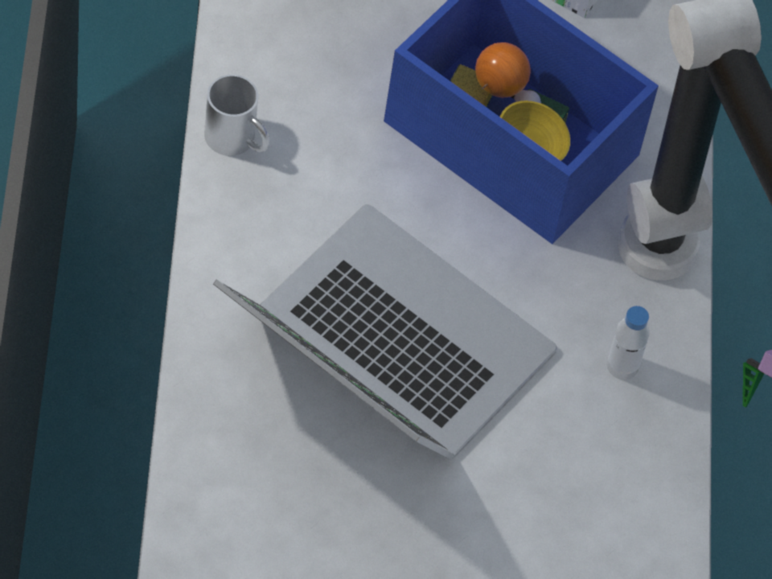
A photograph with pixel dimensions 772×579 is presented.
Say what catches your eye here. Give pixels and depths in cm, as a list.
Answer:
- laptop [404, 331]: 443.7 cm
- mug [233, 117]: 449.3 cm

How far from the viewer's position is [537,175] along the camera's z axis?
4452mm

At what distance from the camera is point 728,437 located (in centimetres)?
522.2

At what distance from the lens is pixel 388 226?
4522mm

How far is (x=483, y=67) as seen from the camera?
4.550 m

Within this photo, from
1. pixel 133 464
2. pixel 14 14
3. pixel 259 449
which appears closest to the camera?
pixel 259 449

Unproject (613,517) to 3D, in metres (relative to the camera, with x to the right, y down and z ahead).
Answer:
(0.296, 0.297, 4.331)

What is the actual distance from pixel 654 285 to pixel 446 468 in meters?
0.415

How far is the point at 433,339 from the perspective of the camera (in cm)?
443.4

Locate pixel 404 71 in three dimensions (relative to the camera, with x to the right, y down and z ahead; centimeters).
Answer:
(2.5, -29.5, 450.3)

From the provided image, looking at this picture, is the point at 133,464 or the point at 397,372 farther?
the point at 133,464

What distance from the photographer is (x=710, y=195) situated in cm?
461.1

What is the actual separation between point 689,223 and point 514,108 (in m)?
0.306

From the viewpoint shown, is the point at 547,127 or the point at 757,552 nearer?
the point at 547,127

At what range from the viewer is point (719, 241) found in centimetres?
541.4

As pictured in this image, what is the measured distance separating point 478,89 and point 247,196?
0.362 metres

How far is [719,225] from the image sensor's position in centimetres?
543.0

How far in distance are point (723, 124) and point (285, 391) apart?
1.406m
